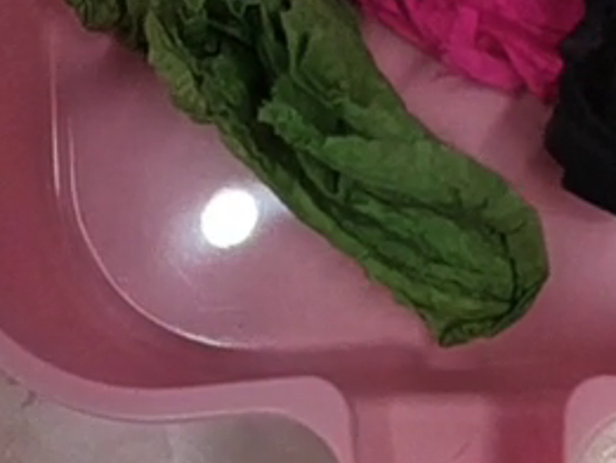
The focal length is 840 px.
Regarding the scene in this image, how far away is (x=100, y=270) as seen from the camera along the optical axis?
12.5 cm

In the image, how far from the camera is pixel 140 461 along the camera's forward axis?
12.8 centimetres

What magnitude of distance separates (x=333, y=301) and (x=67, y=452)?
2.02 inches

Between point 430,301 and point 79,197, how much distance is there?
0.056m

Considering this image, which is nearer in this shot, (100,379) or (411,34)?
(100,379)

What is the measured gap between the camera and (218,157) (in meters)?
0.124

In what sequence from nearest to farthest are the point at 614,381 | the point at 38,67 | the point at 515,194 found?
the point at 614,381 → the point at 515,194 → the point at 38,67

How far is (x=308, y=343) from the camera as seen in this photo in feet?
0.397

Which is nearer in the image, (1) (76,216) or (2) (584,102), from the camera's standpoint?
(2) (584,102)

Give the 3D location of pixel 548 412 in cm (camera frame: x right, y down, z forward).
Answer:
(2.5, 1.9, 8.3)

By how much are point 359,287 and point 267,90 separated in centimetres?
3.1

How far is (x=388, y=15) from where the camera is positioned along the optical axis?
0.113m

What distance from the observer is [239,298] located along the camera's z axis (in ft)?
0.402

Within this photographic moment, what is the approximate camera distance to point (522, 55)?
0.108 metres

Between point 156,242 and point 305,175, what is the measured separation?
28mm

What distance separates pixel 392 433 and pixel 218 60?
0.182 ft

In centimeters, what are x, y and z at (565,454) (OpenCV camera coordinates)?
(2.6, 2.3, 8.1)

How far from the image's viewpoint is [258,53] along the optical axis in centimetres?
11.1

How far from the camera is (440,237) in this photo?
0.107 m

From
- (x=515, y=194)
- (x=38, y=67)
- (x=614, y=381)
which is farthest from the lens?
(x=38, y=67)

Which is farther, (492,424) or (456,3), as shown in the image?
(456,3)

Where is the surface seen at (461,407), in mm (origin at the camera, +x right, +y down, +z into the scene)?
(16, 18, 85)
